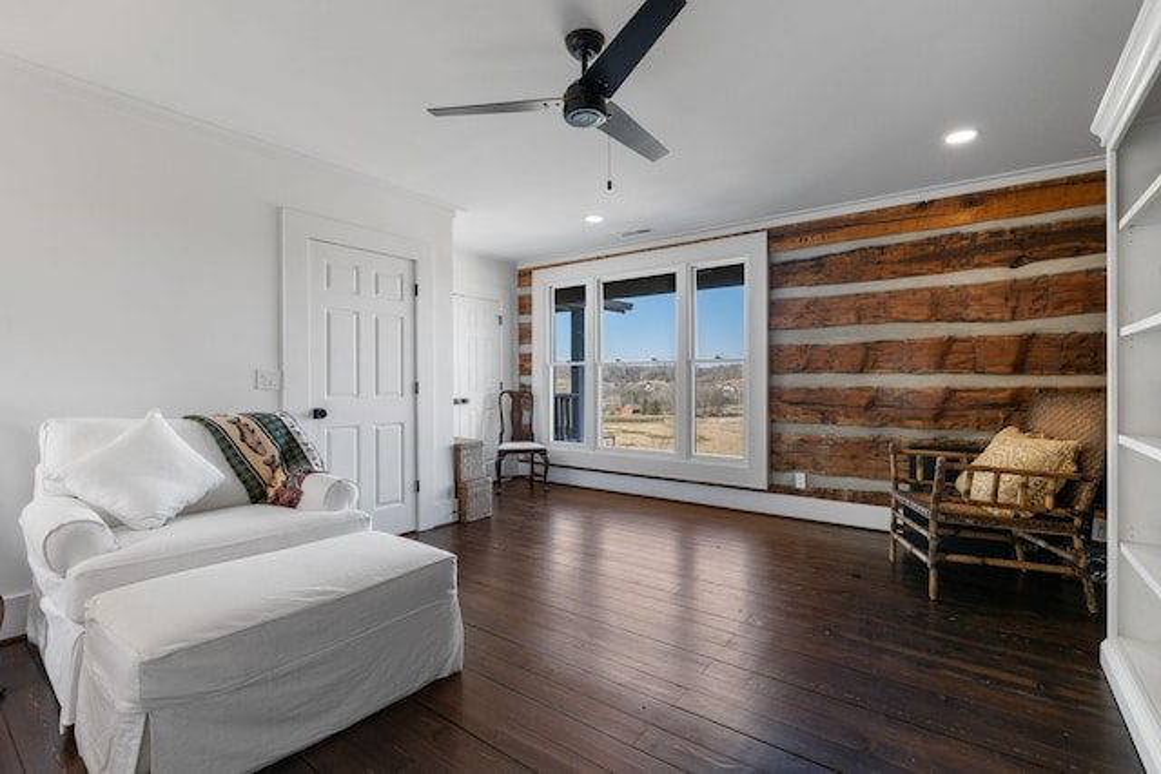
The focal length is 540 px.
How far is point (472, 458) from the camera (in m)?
4.406
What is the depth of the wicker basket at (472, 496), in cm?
435.5
